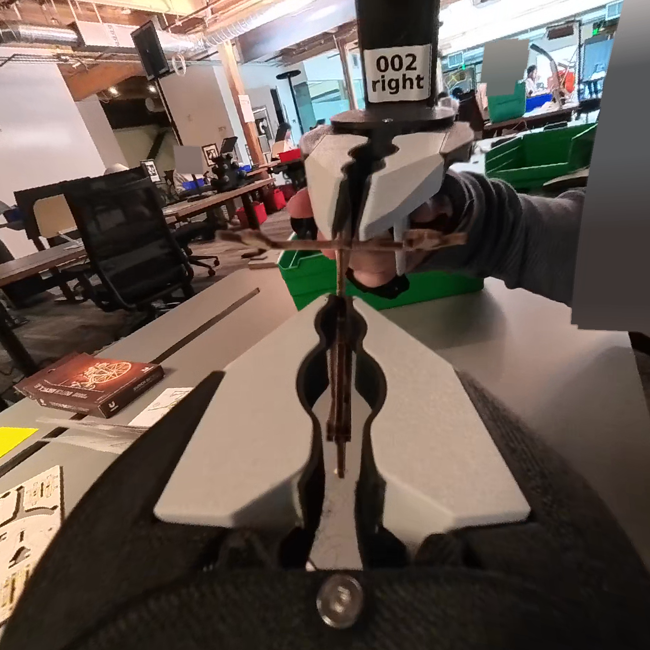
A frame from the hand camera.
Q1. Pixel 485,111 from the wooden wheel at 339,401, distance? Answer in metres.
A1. 4.636 m

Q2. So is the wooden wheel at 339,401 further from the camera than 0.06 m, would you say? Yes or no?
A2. Yes

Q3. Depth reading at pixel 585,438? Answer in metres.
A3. 0.272 m

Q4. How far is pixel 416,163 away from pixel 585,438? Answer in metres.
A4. 0.244 m

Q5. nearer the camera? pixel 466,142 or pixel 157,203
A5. Pixel 466,142

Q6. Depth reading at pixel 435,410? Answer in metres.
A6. 0.083 m

